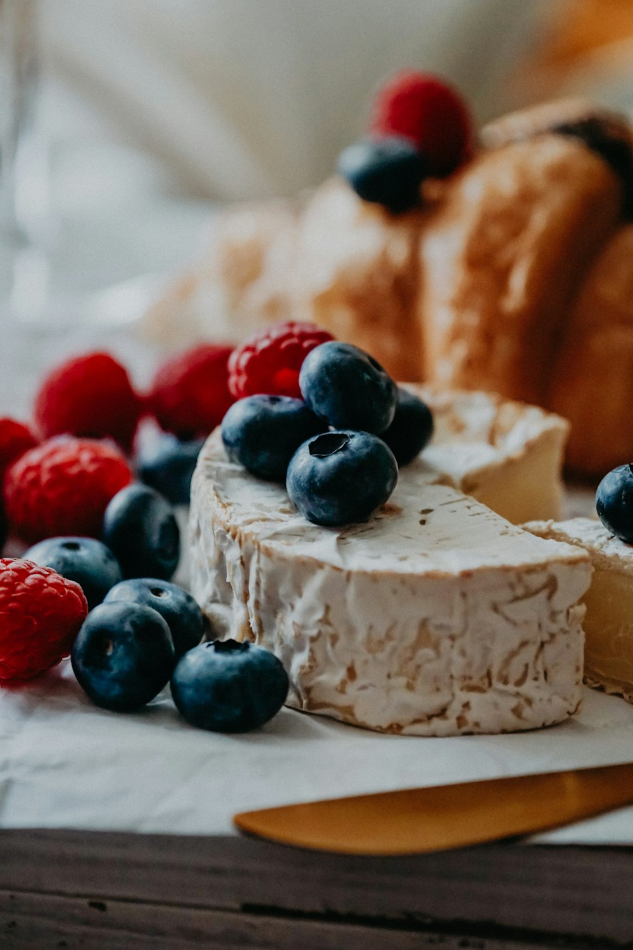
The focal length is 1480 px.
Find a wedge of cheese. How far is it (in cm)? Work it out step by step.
Position in the image: (404, 585)
Edge pixels: (194, 560), (581, 608)
Span in the image = √((581 - 194)² + (608 - 560)²) = 390 px
Physical span ≈ 5.4 cm
Depth = focal length × physical span / span in the image = 1480 × 5.4 / 390 = 20.5 cm
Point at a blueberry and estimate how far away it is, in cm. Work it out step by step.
Position in the image: (229, 686)
Edge pixels: (172, 688), (288, 685)
Span in the image = √((288 - 172)² + (688 - 685)²) = 116 px
Physical span ≈ 1.6 cm
Depth = focal length × physical span / span in the image = 1480 × 1.6 / 116 = 20.4 cm
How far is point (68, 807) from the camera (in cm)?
18.9
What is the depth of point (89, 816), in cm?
18.7
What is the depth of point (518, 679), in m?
0.205
